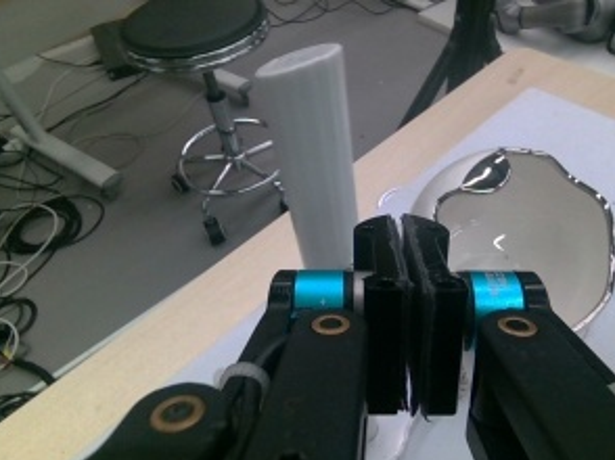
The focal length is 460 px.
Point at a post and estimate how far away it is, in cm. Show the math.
Pixel: (312, 157)
Edges: (279, 161), (352, 154)
Span in pixels = sqrt((352 - 279)**2 + (161 - 154)**2) = 73 px
Physical span ~ 1.9 cm
Distance from the camera = focal length * physical span / span in pixels = 460 * 1.9 / 73 = 12.0 cm
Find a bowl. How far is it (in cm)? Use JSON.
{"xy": [530, 237], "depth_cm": 33.1}
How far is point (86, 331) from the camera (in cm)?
109.8
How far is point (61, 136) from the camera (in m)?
1.559
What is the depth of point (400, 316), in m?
0.083
